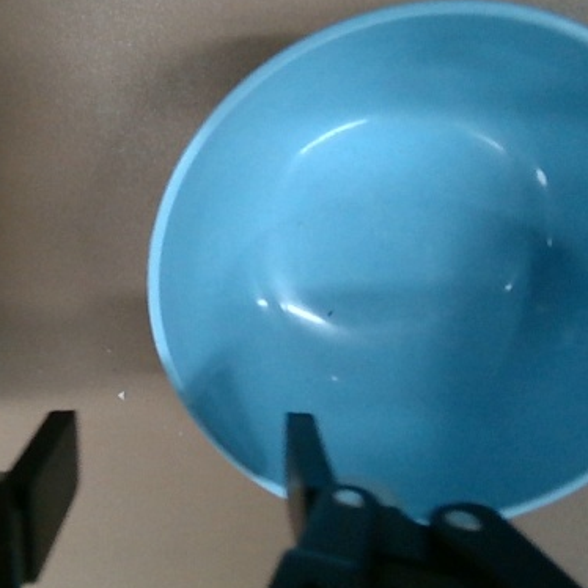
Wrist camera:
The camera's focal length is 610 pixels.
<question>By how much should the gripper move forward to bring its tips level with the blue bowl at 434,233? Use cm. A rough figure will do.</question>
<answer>2 centimeters</answer>
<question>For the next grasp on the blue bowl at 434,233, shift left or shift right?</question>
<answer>right</answer>
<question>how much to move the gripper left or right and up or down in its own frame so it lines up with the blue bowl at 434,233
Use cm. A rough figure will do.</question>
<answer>8 centimeters right, 6 centimeters up</answer>
